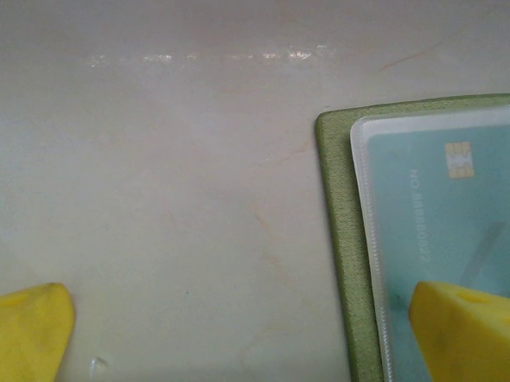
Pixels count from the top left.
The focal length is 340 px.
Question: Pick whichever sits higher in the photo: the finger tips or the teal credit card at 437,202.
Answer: The teal credit card at 437,202 is higher in the photo.

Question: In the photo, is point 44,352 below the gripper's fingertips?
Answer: Yes.

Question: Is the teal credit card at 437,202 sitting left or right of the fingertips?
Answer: For the teal credit card at 437,202, it's right.

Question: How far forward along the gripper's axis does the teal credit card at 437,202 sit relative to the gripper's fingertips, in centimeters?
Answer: Approximately 2.3 cm.

